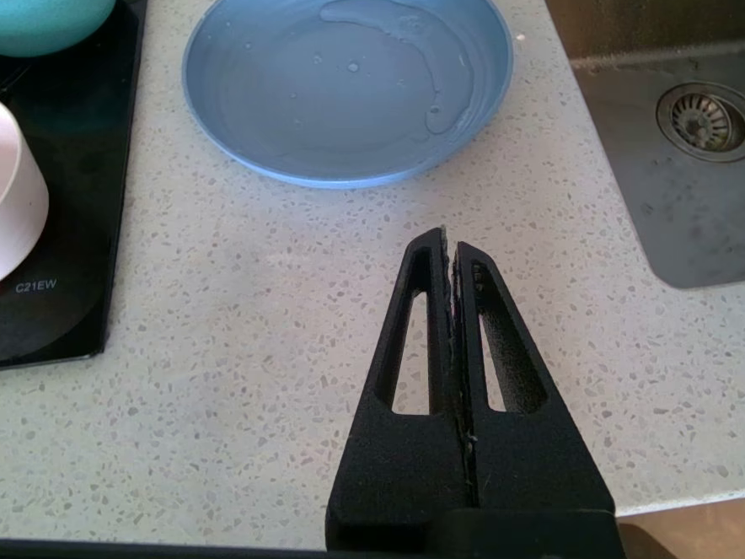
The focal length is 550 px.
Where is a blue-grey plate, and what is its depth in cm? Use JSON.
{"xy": [351, 55], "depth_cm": 37.8}
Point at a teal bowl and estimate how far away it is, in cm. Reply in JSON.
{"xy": [24, 8], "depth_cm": 33.7}
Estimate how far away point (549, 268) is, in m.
0.301
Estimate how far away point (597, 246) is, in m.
0.306
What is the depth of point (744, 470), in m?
0.252
